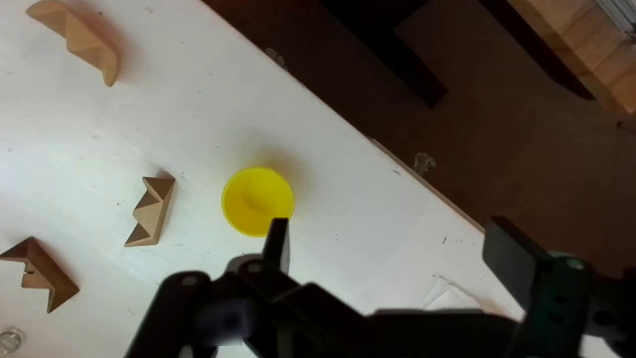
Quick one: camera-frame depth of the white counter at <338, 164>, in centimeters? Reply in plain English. About 32.8 centimeters from the camera.
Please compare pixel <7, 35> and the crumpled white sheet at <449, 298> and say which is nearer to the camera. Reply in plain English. Pixel <7, 35> is in front.
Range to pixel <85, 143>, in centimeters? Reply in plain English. 31.2 centimeters from the camera.
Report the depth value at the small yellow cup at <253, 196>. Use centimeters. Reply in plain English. Depth: 31.8 centimeters.
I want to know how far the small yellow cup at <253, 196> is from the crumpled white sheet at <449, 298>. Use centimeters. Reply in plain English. Somewhere around 21.7 centimeters.
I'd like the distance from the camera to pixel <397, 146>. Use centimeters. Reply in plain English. Estimated at 105.4 centimeters.
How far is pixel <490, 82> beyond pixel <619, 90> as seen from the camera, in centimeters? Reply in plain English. 65.9 centimeters behind.
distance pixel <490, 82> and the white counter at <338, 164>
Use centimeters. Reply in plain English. Close to 92.2 centimeters.
